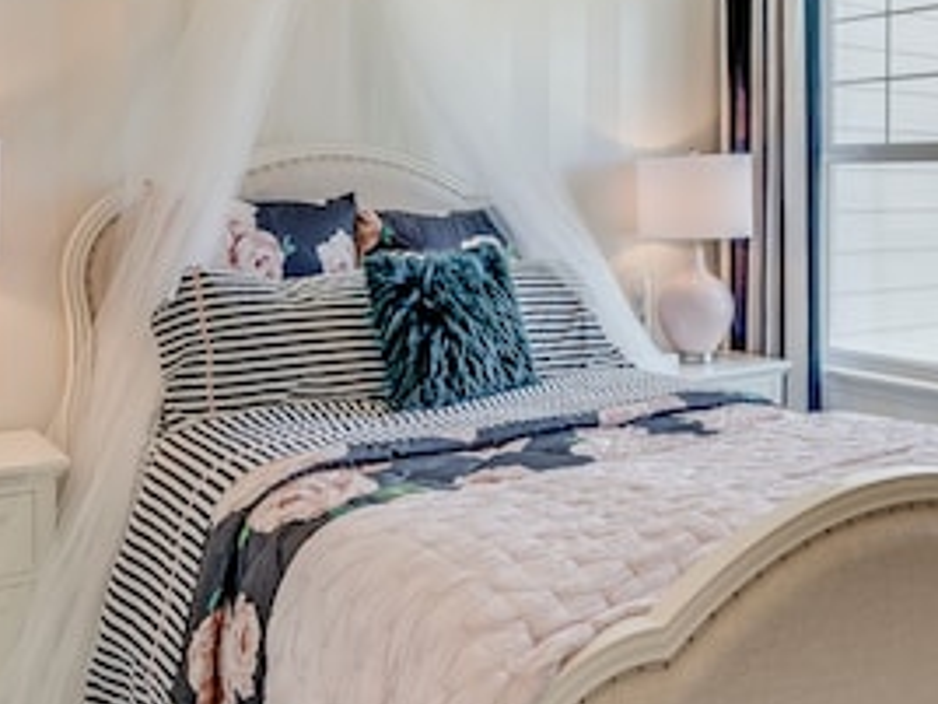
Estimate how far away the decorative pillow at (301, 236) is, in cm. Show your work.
Opposite edges: (226, 242), (358, 231)
Physical span: about 36.2 cm
Apparent span = sqrt((358 - 226)^2 + (242 - 231)^2) = 132 px
Focal length: about 1190 px
Distance = focal length * physical span / apparent span = 1190 * 36.2 / 132 = 326.3 cm
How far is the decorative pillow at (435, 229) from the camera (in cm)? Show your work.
Opposite edges: (381, 238), (508, 236)
Physical span: about 37.0 cm
Apparent span = sqrt((508 - 381)^2 + (238 - 236)^2) = 127 px
Distance = focal length * physical span / apparent span = 1190 * 37.0 / 127 = 346.7 cm
